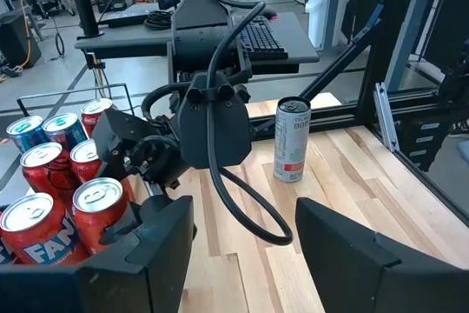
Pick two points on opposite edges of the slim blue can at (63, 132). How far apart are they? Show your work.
Physical span ≈ 4.8 cm
Edge pixels: (51, 139), (81, 124)
Span in pixels = √((81 - 51)² + (139 - 124)²) = 34 px
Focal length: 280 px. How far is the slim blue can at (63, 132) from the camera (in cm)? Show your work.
Distance from the camera = focal length × physical span / span in pixels = 280 × 4.8 / 34 = 39.5 cm
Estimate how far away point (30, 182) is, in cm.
38.0
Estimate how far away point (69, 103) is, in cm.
286.2
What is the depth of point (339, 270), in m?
0.074
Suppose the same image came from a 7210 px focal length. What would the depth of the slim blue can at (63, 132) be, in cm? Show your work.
Distance from the camera = focal length × physical span / span in pixels = 7210 × 4.8 / 34 = 1017.9 cm
